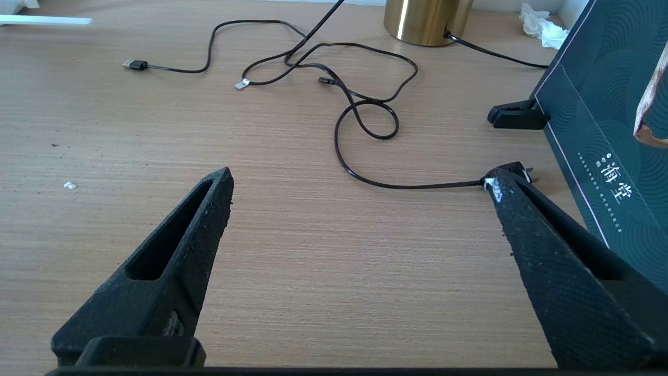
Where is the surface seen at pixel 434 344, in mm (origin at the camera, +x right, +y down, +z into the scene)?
(73, 114, 247)

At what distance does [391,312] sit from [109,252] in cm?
23.6

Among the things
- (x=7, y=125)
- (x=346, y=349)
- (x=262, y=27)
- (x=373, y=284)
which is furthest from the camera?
(x=262, y=27)

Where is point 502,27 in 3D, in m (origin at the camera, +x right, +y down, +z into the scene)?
(0.249, -0.241, 0.498)

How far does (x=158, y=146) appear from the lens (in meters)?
0.345

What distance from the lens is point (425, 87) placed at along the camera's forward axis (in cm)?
41.4

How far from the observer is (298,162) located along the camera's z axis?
34.0 centimetres

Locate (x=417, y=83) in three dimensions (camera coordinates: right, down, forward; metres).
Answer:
(0.102, -0.132, 0.419)

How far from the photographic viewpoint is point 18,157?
331 millimetres

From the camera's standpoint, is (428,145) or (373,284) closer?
(373,284)

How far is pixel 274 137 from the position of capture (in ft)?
1.177

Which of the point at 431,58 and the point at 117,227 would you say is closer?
the point at 117,227

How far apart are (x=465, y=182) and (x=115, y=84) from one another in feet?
1.362

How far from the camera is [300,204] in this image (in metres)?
0.311

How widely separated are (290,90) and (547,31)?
370mm

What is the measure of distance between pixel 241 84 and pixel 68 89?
20.2 cm

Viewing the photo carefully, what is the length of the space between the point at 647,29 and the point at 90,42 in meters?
0.602

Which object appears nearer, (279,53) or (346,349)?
(346,349)

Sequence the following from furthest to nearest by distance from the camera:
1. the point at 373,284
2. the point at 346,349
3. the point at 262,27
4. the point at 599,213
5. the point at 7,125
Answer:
the point at 262,27, the point at 7,125, the point at 599,213, the point at 373,284, the point at 346,349

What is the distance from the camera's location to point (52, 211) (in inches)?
11.72

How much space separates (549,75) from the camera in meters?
0.374

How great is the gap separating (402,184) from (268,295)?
6.37 inches

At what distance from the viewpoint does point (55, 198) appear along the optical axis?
30.6cm
